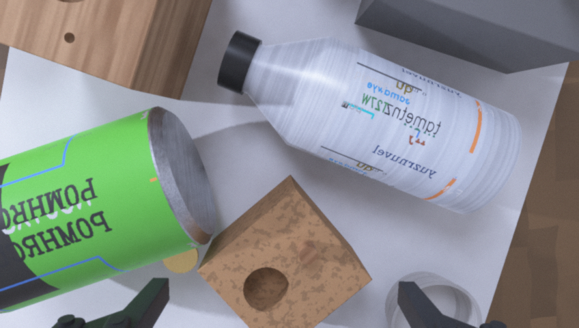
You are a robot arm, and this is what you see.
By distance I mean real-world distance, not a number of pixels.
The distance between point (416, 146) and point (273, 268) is 10cm.
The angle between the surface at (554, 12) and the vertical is 90°.
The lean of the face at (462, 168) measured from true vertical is 74°.
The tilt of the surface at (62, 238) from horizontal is 7°.
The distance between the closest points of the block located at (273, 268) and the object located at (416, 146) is 2cm.
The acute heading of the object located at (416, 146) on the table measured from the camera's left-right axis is 22°.
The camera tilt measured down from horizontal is 83°.
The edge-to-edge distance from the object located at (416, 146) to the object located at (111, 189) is 3cm.
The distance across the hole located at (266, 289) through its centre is 2cm.
